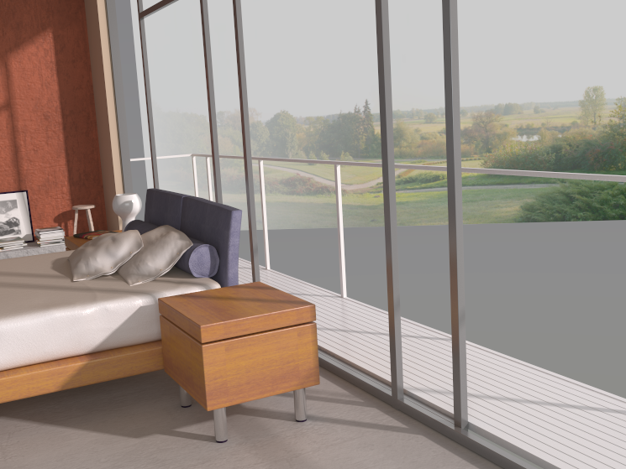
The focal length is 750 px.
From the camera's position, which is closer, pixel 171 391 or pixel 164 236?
pixel 171 391

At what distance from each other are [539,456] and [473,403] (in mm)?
571

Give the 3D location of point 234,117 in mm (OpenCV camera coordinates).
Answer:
(-2608, -3891, 24749)

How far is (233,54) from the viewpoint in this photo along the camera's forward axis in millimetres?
24392

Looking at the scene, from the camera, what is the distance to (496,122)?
23168mm

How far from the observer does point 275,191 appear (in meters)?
24.9

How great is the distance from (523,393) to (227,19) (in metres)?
22.4

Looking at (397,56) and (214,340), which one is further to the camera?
(397,56)

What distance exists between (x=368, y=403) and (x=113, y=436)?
1.24 m

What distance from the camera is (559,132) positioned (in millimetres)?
22866

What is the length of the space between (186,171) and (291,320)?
74.0ft

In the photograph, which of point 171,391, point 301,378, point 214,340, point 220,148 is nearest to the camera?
point 214,340

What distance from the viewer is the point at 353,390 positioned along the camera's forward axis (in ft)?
12.7

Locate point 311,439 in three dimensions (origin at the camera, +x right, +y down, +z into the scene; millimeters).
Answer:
(-8, 913, 3320)

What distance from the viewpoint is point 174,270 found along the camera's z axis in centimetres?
437

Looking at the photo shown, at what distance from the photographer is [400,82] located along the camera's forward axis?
23520 mm

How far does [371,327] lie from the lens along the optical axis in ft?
15.5

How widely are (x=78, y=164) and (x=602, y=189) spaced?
18678 millimetres

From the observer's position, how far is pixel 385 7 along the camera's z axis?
3296mm

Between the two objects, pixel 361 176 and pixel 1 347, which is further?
pixel 361 176

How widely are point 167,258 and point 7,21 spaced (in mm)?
4727

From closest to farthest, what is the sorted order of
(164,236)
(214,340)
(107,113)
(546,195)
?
(214,340) → (164,236) → (107,113) → (546,195)

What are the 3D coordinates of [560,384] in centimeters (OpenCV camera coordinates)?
(118, 72, 361)
